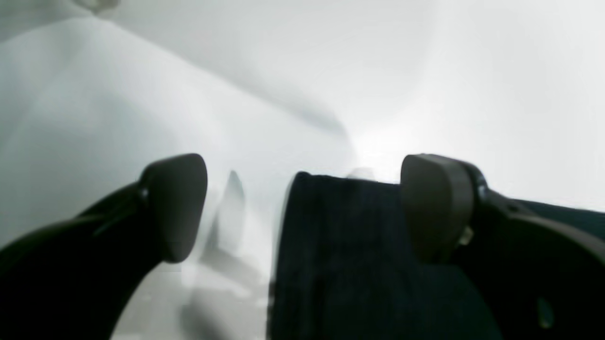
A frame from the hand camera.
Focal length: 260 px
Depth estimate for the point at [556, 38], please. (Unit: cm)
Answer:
15.3
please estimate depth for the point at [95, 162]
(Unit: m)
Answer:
0.140
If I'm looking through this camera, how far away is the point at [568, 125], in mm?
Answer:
150
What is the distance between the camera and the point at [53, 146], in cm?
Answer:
13.9
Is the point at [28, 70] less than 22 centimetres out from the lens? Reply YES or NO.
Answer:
YES
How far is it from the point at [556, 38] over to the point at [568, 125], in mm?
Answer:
54
